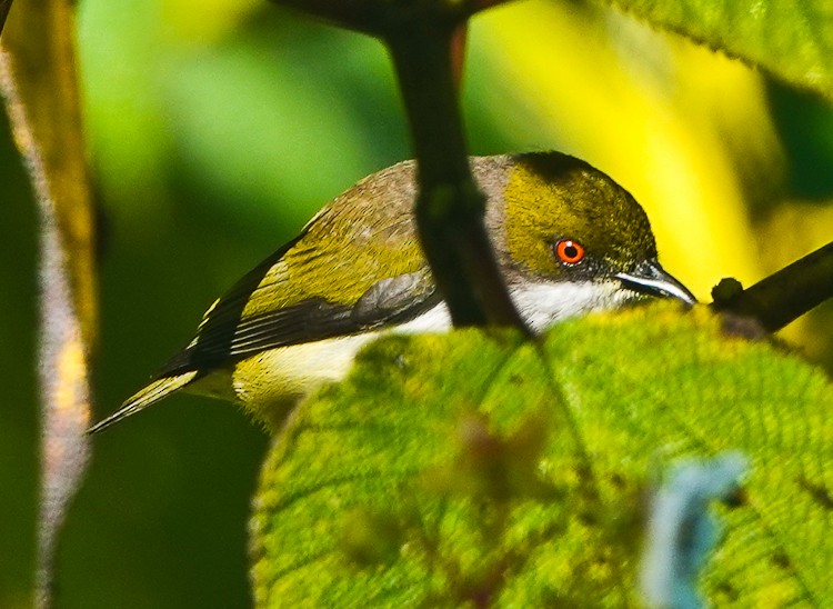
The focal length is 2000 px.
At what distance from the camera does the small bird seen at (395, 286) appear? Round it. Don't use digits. Eleven inches.
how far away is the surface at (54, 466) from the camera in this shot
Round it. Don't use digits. Eight inches.
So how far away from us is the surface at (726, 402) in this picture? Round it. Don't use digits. Six inches.
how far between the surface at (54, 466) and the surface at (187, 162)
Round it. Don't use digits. Three inches.
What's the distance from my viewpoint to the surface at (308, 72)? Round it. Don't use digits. Eleven inches.
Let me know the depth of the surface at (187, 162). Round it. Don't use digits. Ten inches.
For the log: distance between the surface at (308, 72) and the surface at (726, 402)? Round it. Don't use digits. Five inches.
